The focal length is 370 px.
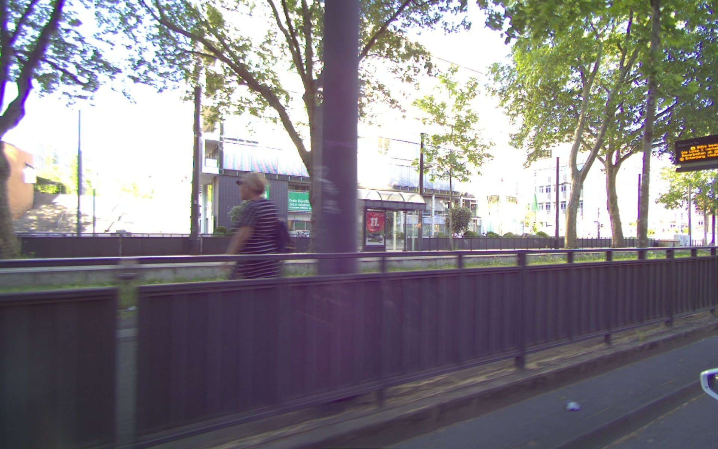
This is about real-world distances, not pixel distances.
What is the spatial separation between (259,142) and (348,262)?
38.3 metres

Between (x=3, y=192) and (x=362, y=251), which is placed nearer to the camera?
(x=362, y=251)

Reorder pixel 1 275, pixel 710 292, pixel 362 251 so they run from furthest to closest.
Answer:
pixel 1 275 → pixel 710 292 → pixel 362 251

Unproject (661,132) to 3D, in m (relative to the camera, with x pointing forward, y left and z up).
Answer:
(25.63, -20.85, 6.36)

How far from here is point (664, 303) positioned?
182 inches

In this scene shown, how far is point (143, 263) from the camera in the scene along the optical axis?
1053 centimetres

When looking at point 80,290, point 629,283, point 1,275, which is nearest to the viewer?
point 629,283

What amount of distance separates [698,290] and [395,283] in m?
5.56

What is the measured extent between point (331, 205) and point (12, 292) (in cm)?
803

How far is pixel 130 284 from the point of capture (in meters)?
8.53

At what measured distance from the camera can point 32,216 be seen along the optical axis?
165ft

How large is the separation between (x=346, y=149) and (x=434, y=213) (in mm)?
52116

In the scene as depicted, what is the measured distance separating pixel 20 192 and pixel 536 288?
223 feet

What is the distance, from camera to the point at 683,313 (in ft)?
16.3

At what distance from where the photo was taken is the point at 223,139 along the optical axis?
1436 inches

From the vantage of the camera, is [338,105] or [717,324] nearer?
[338,105]

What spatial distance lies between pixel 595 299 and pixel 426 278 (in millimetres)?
6591

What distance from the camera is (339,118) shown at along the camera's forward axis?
2.46 metres

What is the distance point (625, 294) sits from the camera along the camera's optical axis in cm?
412

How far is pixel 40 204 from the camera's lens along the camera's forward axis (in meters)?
55.8

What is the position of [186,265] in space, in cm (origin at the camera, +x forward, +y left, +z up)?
(1059, 503, -107)

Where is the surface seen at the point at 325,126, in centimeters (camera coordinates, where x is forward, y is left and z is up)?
(244, 24, 64)

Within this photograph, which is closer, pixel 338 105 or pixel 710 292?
pixel 338 105
